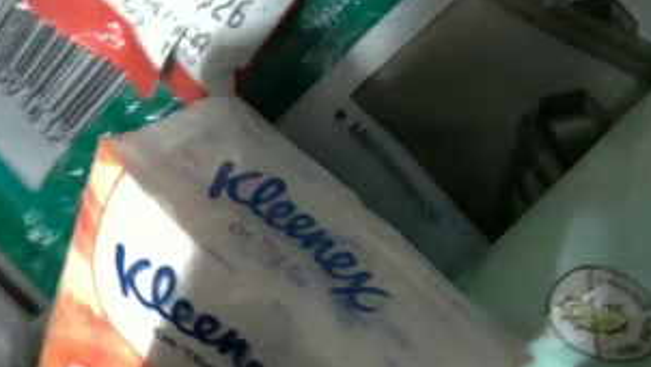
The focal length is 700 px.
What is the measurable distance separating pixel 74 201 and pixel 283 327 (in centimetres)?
6.3

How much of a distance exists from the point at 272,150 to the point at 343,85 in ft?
0.046

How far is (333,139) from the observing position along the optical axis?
0.099 m

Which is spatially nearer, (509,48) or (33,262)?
(509,48)

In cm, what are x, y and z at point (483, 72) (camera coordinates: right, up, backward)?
(2.0, 1.4, -8.8)

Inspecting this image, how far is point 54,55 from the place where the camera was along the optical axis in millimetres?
108

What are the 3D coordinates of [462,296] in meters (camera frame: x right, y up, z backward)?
(0.016, -0.014, -0.084)

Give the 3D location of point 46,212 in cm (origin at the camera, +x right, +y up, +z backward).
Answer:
(-5.1, -0.5, -12.8)

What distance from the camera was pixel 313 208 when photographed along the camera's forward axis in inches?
3.30

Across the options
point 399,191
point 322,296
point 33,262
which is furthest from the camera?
point 33,262

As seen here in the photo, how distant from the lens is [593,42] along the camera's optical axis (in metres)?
0.082

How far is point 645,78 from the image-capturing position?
0.268 ft

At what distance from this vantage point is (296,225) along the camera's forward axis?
82 millimetres

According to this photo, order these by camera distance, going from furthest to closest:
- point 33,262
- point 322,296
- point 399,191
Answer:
point 33,262, point 399,191, point 322,296

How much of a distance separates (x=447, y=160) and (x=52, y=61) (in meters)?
0.063

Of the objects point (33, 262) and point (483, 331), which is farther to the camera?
point (33, 262)

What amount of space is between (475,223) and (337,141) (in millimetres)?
22

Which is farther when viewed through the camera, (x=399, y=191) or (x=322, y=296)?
(x=399, y=191)

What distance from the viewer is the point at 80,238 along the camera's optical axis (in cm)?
8.8

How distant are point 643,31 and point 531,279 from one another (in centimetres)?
3.2

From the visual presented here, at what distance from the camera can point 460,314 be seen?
0.267ft

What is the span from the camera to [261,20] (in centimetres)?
8.9

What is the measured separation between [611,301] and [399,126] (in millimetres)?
35
